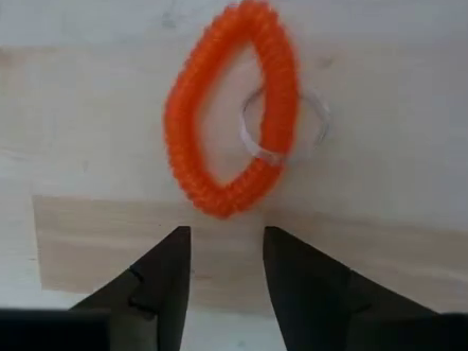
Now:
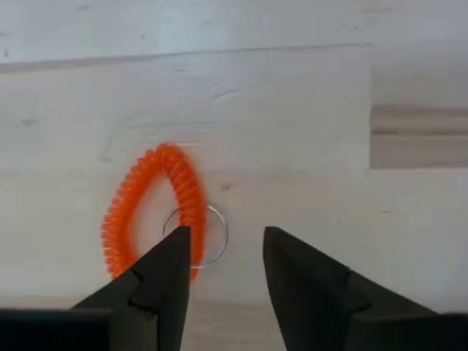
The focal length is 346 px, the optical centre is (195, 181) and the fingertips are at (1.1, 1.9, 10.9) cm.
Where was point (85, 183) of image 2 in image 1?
[143, 57]
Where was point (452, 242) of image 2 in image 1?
out of view
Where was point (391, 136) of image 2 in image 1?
out of view
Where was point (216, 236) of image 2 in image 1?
[310, 129]
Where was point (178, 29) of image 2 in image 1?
out of view
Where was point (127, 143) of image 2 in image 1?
[202, 0]
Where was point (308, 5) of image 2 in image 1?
out of view
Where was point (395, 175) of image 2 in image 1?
out of view
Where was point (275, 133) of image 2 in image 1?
out of view
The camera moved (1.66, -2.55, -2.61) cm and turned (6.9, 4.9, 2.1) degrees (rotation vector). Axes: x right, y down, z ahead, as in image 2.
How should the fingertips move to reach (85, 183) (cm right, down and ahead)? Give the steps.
In image 1: (143, 57)
Lens distortion: small
Without the rotation = (143, 57) rotated by (-6.9, -4.9, -2.1) degrees = (111, 103)
Shift in y = 103 − 183 = -80 px
Pixels from centre = 103 − 181 = -78 px
Depth = (focal length × move down − pixels from centre × move ahead) / shift = (346 × (-2.55) − (-78) × (-2.61)) / (-80) = (-882.3 − 203.58) / (-80) = -1085.88 / (-80) = 13.6 cm
Right of the camera = (x − centre x) × depth / focal length = (85 − 195) × 13.6 / 346 = -4.3 cm
Down from the camera = (y − centre y) × depth / focal length = (183 − 181) × 13.6 / 346 = 0.1 cm
From the fingertips = (right, down, depth) − fingertips = (-4.3, 0.1, 13.6) − (1.1, 1.9, 10.9) = (-5.4, -1.8, 2.7) cm
If I closed now, would that point be between the fingertips? no
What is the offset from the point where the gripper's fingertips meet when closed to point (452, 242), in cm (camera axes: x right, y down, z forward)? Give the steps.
In image 1: out of view, so can't triangulate
Depth by eye ≈ 12.2 cm
Right of the camera = (x − centre x) × depth / focal length = (452 − 195) × 12.2 / 346 = 9.1 cm
Down from the camera = (y − centre y) × depth / focal length = (242 − 181) × 12.2 / 346 = 2.2 cm
From the fingertips = (right, down, depth) − fingertips = (9.1, 2.2, 12.2) − (1.1, 1.9, 10.9) = (8.0, 0.3, 1.3) cm
If I closed now, would that point be between the fingertips? no
